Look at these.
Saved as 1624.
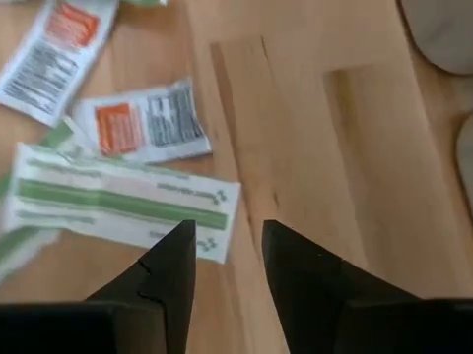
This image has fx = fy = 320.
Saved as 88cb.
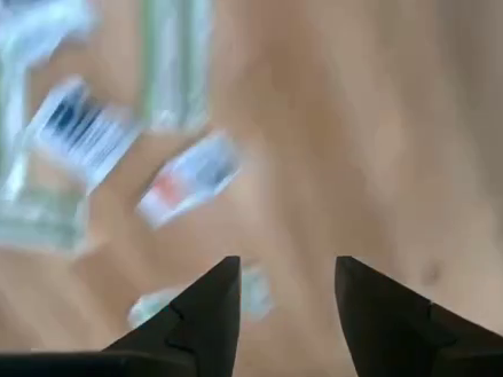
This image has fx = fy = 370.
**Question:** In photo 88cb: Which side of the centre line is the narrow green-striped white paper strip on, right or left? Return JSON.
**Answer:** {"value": "left"}

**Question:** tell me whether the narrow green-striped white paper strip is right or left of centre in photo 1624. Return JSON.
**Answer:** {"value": "left"}

